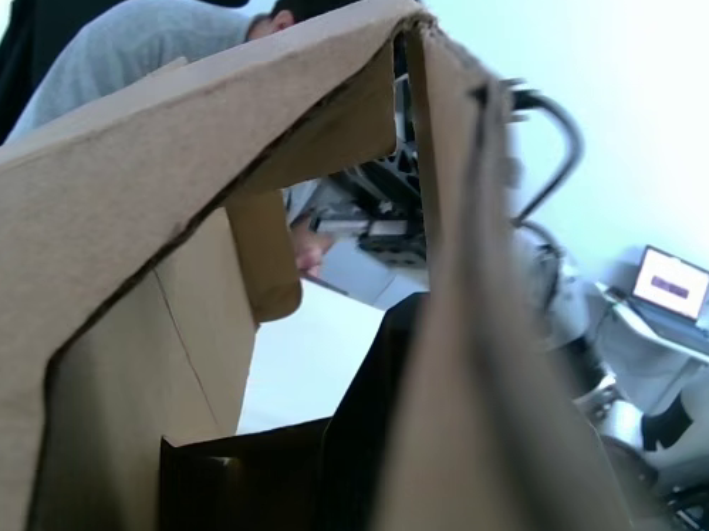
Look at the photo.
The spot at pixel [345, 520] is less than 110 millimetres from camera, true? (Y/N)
Y
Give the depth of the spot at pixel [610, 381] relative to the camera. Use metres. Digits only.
0.387
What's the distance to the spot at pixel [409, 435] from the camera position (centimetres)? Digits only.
6.4
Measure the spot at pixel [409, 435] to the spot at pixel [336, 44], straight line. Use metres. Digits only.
0.047
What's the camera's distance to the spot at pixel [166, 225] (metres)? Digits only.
0.066
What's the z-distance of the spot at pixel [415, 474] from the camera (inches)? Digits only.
2.4
